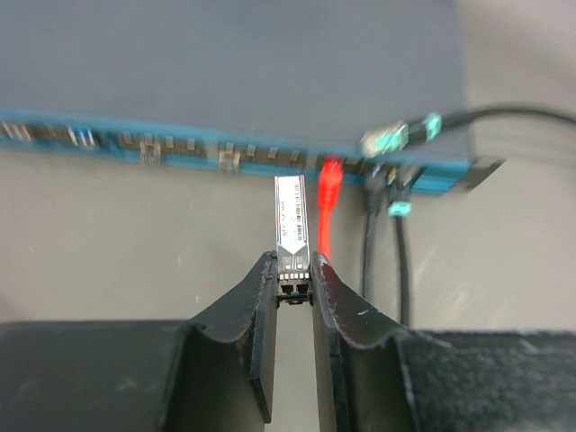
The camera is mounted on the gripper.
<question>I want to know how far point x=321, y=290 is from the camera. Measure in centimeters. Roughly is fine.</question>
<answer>10 cm.</answer>
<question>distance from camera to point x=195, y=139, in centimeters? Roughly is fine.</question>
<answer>23 cm.</answer>
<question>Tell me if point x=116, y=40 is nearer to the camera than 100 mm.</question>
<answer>No.</answer>
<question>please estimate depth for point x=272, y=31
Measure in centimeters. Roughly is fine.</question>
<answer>25 cm.</answer>
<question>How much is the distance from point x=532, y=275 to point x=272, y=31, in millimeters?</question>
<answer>243 mm.</answer>
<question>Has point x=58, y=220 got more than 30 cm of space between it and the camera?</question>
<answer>No.</answer>
